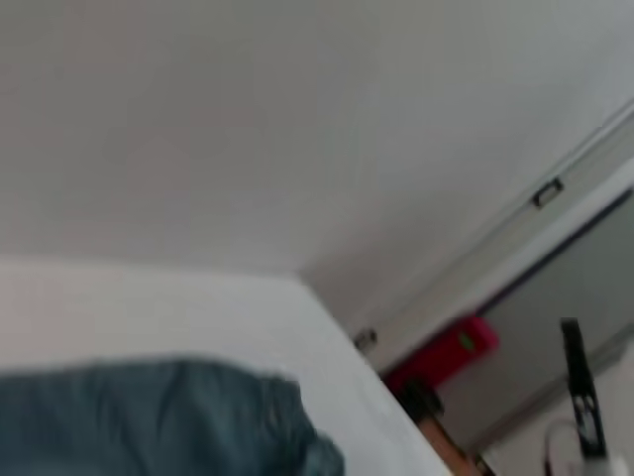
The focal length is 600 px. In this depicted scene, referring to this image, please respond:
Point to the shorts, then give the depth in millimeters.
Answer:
[148,416], 469 millimeters

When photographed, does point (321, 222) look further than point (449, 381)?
No

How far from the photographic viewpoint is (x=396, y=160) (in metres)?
0.806

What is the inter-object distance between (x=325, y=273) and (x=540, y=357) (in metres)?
1.528

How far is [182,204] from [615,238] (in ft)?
6.096

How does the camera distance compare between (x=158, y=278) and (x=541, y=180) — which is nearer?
(x=158, y=278)

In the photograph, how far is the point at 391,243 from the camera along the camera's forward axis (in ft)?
3.379

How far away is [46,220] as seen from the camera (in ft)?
1.652

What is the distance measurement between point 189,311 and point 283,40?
29.5cm

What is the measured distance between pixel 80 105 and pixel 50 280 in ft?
0.516

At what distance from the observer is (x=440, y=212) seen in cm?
106.1

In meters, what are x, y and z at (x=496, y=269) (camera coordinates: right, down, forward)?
(0.424, 0.066, 1.381)

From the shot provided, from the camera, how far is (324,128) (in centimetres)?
64.5

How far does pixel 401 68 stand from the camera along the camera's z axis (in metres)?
0.652

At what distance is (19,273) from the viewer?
1.600 ft

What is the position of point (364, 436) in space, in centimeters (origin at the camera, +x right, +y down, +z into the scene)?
(6.3, 23.3, 72.0)

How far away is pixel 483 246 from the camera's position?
54.79 inches

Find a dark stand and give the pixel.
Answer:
(580, 386)

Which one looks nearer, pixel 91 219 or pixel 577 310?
pixel 91 219
